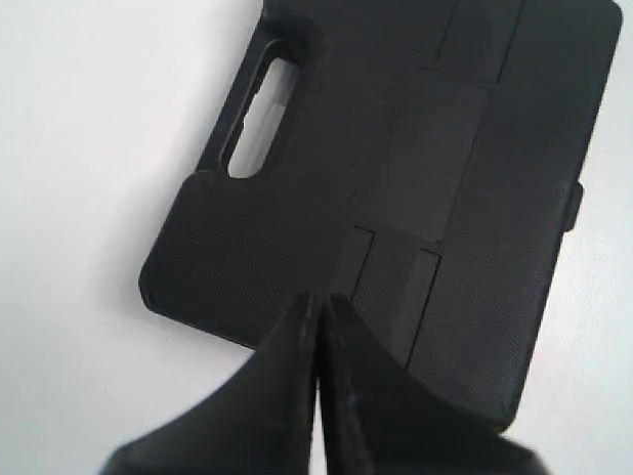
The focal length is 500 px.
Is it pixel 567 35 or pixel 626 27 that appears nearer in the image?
pixel 567 35

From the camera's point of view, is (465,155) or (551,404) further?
(551,404)

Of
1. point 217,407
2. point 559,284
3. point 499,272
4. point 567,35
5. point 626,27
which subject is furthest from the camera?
point 626,27

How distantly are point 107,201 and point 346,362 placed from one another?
0.29 metres

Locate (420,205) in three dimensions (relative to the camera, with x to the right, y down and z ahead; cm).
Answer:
(5.9, -1.8, 28.8)

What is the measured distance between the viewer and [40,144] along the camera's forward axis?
341 millimetres

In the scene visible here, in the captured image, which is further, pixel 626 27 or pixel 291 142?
pixel 626 27

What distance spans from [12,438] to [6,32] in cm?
27.2

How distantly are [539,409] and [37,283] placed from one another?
0.33 metres

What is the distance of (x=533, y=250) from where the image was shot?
11.28 inches

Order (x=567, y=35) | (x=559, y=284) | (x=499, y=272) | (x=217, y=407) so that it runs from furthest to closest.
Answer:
1. (x=559, y=284)
2. (x=567, y=35)
3. (x=499, y=272)
4. (x=217, y=407)

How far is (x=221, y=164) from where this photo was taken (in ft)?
1.01

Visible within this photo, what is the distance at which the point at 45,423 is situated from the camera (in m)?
0.31

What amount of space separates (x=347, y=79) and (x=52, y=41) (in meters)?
0.22

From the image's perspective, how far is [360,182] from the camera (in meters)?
0.29

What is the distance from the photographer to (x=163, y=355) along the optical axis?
0.32m

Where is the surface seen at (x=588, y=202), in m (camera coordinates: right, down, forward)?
(0.185, -0.024, 0.348)

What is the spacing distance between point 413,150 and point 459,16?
9.1cm

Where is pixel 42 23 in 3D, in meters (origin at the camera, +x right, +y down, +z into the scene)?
(-0.195, -0.153, 0.355)

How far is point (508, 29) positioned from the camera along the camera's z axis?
30.6cm

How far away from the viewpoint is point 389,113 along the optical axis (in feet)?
0.97

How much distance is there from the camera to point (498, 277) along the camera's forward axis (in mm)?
283

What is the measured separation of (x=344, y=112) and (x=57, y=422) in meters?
0.26
